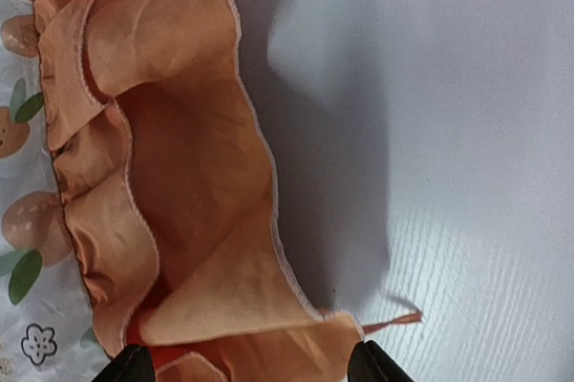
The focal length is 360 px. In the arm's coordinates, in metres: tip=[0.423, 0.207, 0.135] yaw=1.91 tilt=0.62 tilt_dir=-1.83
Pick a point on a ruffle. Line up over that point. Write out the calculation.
Ruffle: pixel (188, 198)
Going straight down, the gripper lands at: (366, 237)
Error right in the picture ≈ -0.072 m
Error up in the picture ≈ 0.032 m
Picture right, in the arm's axes = (cos(yaw), sin(yaw)) = (cos(1.91), sin(1.91)) = (-0.333, 0.943)
Picture up, in the arm's axes = (-sin(yaw), cos(yaw)) = (-0.943, -0.333)
Move = error right × picture right + error up × picture up = -0.072 × (-0.333, 0.943) + 0.032 × (-0.943, -0.333) = (-0.006, -0.079) m
Target = tip + move = (0.423, 0.207) + (-0.006, -0.079) = (0.417, 0.128) m
Length of the move = √((-0.006)² + (-0.079)²) = 0.079 m
Lined up before moving (within 0.02 m)? 0.079 ≥ 0.02, so no
